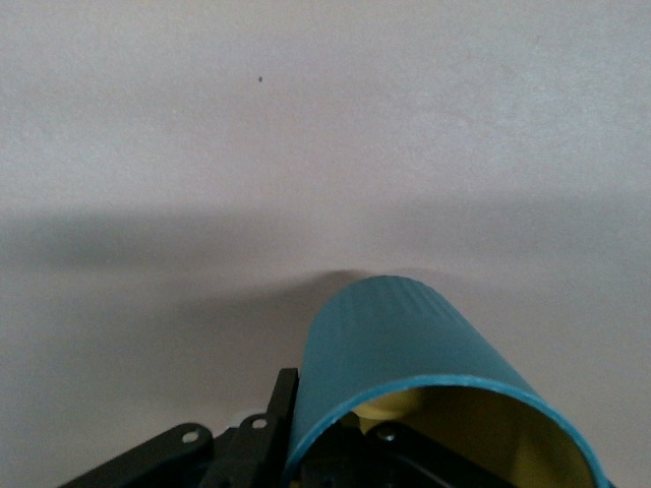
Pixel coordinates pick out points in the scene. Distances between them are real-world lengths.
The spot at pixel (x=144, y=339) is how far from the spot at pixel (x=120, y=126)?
Roughly 11.9 cm.

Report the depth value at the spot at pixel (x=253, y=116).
Around 20.2 cm.

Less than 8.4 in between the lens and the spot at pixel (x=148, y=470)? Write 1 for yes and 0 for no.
1

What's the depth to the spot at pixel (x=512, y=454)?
About 13.0 cm from the camera.

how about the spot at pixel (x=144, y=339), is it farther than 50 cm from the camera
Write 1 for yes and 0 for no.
0

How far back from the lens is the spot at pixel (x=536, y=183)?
It's roughly 20.6 cm from the lens.

